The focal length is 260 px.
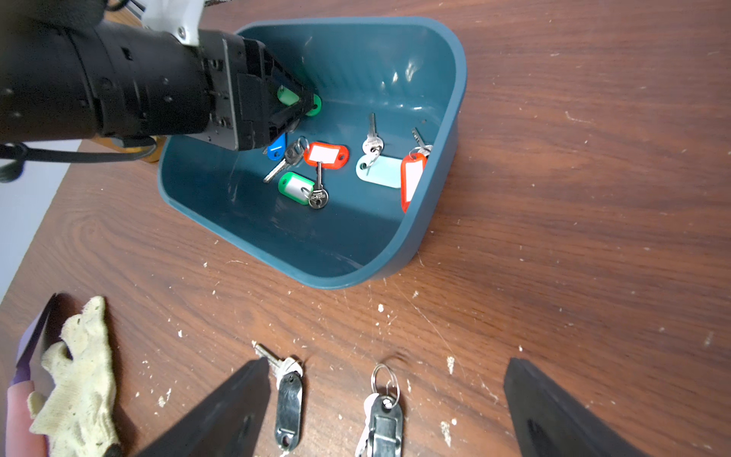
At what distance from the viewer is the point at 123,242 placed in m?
0.349

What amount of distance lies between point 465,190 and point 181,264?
12.25 inches

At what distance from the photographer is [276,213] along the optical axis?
256 mm

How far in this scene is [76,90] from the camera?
126mm

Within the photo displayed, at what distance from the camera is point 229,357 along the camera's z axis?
0.758 feet

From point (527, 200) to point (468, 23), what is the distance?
0.170m

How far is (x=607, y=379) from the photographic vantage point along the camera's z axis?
13.6 cm

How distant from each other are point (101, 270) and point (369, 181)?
0.400 metres

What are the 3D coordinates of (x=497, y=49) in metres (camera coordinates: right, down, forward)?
(0.103, -0.141, 0.216)

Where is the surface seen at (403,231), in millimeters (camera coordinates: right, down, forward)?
(15, 1, 133)

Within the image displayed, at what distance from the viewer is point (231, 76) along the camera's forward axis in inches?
6.57

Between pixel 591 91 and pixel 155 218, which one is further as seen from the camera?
pixel 155 218

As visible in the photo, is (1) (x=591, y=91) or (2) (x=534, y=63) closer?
(1) (x=591, y=91)

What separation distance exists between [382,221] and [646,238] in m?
0.162

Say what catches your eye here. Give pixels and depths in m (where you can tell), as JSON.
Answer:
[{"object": "green-tagged key", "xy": [314, 105], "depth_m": 0.268}, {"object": "red tag", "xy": [411, 180]}]

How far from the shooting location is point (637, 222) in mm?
149

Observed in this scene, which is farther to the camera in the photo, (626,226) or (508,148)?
(508,148)

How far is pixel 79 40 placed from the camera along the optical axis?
0.409 ft
